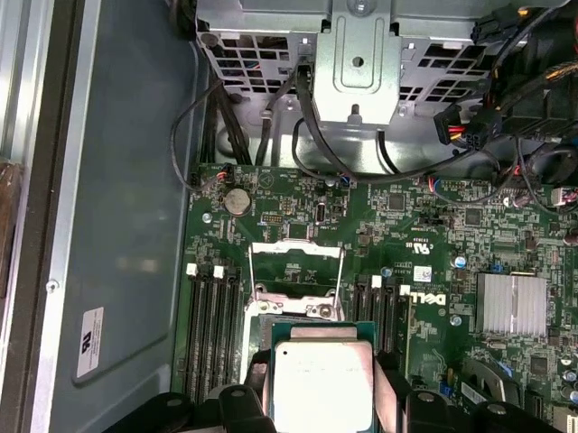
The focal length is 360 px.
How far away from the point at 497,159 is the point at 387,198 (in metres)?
0.09

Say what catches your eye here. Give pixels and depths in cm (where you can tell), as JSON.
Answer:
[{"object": "finned heatsink", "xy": [511, 305], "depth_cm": 25.4}, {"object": "drive cage", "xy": [358, 64], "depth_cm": 20.4}, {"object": "cpu cover", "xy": [296, 245]}]

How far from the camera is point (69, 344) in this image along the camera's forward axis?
154mm

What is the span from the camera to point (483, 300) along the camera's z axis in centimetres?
25.6

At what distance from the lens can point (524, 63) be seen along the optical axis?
0.659ft

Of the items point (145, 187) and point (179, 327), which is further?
point (179, 327)

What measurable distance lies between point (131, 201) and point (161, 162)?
4.7cm

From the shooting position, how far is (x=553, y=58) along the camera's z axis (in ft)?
0.65

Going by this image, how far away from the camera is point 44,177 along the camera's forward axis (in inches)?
5.34

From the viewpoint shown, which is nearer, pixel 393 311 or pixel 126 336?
pixel 126 336

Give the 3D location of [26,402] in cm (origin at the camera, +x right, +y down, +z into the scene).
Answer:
(-9.5, 6.5, 12.9)

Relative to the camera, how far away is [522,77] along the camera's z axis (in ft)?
0.66

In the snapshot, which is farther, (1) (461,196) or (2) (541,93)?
(1) (461,196)

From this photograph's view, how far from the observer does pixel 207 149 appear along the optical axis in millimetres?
302

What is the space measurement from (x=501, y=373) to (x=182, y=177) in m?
0.24

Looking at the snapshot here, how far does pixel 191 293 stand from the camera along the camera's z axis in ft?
0.90

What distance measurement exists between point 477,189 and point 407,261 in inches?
3.03

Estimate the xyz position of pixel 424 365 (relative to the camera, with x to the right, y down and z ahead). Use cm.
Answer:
(10.3, 10.6, 26.5)
